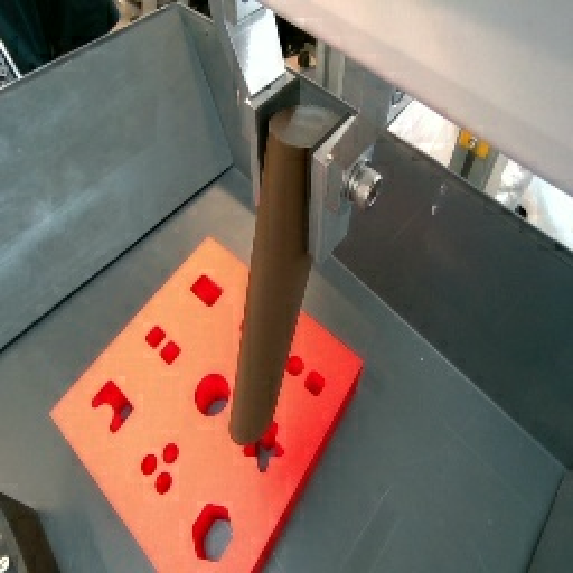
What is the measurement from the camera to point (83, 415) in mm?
342

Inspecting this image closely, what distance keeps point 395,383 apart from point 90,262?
41.5 cm

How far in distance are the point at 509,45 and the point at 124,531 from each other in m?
0.399

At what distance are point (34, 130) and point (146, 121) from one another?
13.9 centimetres

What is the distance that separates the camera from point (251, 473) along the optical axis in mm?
315

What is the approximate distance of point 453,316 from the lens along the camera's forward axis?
1.300ft

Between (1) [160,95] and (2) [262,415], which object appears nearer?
(2) [262,415]

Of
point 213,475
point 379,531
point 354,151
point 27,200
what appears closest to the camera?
point 354,151

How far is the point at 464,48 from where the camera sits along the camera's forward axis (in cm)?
6.4

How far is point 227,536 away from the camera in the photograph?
1.071ft

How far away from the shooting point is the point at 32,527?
322mm

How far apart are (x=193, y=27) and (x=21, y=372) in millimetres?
431

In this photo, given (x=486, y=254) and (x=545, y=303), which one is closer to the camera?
(x=545, y=303)

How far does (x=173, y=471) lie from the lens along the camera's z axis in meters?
0.317

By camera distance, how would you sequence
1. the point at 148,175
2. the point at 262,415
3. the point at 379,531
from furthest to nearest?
the point at 148,175, the point at 379,531, the point at 262,415

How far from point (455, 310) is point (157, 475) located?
337 mm

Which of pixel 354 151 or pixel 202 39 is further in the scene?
pixel 202 39

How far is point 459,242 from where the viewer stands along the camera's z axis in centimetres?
36.8

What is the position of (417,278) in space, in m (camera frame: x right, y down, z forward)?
(0.163, -0.007, 0.415)

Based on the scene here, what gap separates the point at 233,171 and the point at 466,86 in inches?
21.34

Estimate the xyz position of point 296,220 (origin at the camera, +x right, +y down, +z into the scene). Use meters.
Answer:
(0.006, -0.019, 0.134)

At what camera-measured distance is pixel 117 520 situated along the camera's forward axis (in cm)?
34.3

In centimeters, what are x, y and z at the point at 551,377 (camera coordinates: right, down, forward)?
(26.7, 6.7, 34.0)
